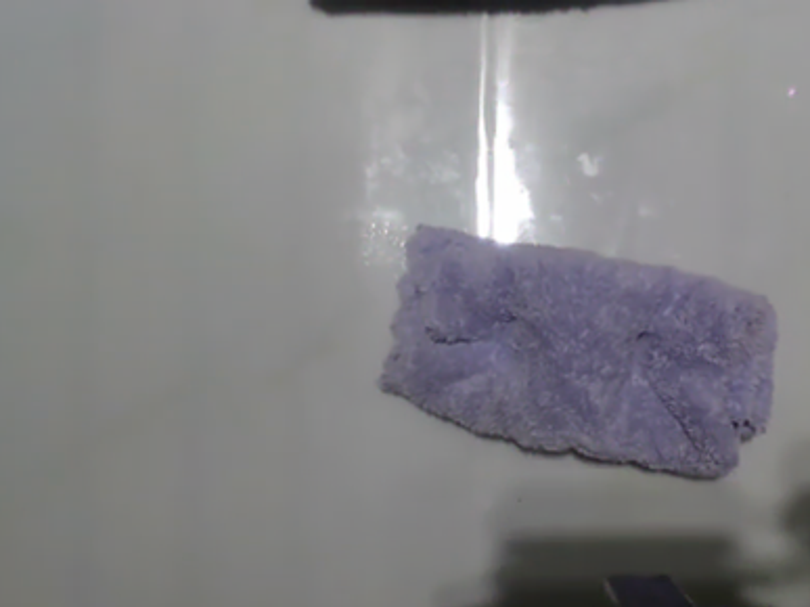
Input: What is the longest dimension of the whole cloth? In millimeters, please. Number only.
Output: 154
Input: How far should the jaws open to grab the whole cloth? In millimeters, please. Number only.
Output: 79
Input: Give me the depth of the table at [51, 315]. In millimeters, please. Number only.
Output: 405
